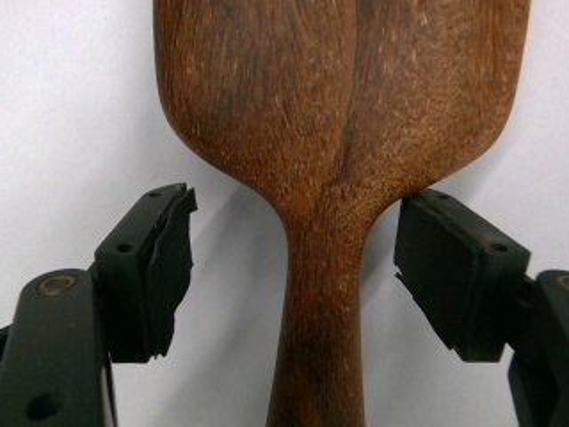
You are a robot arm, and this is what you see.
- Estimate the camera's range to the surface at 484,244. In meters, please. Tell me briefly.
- Close to 0.071 m.
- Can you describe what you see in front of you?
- I see a brown wooden utensil with a broad, flat head and a slim handle lying on a pale surface between my two black gripper fingers.
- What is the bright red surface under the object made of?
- The surface is white, not red.
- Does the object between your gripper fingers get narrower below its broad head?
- Yes, it tapers from a broad head into a slim handle.
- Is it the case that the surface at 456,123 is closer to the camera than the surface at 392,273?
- Yep.
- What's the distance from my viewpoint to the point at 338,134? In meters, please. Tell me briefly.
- Approximately 0.080 m.
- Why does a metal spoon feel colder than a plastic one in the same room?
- Metal conducts heat away from your skin faster than plastic does.
